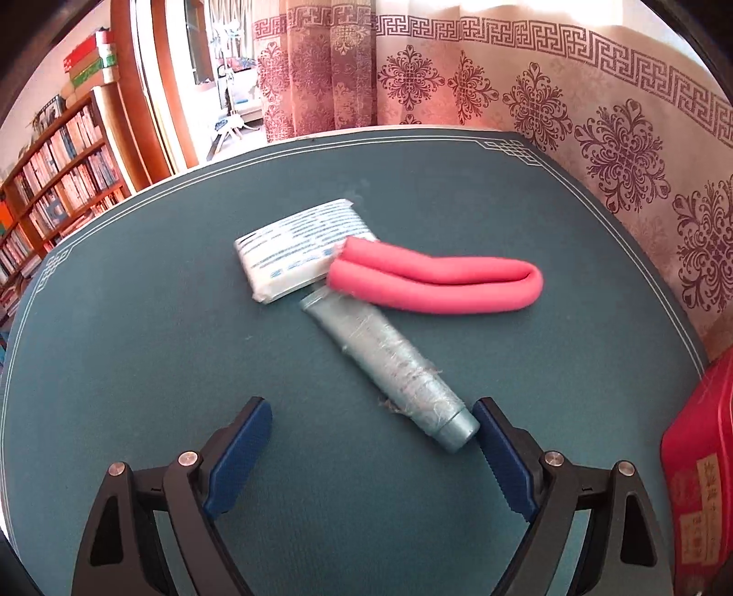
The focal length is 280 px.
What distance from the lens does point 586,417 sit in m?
0.111

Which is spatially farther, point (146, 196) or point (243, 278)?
point (146, 196)

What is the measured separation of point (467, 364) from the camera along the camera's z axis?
130mm

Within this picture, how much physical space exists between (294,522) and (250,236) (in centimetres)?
15.5

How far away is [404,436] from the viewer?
0.368 feet

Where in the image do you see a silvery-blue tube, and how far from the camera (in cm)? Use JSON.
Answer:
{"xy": [387, 362], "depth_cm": 11.7}

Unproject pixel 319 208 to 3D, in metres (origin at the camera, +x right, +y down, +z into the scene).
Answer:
(-0.033, -0.072, 0.165)

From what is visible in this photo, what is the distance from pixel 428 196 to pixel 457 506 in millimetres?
208

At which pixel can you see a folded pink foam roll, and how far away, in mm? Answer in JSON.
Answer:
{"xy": [440, 280], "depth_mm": 139}

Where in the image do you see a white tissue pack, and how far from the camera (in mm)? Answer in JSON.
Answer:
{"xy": [298, 250], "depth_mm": 143}

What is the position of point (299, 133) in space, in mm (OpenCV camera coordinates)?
(-144, -378, 458)

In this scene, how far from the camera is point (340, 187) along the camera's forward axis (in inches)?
8.30

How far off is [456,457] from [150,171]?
165.3cm

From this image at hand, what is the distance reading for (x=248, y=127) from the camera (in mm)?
2630

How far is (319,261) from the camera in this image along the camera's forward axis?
0.142 meters

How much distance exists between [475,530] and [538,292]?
12.3 centimetres

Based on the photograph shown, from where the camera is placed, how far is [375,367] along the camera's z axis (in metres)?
0.118

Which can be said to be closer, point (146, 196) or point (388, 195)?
point (388, 195)

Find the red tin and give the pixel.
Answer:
(701, 482)

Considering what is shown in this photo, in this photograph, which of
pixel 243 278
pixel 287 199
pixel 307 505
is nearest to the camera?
pixel 307 505

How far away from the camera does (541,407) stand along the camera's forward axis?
0.381ft
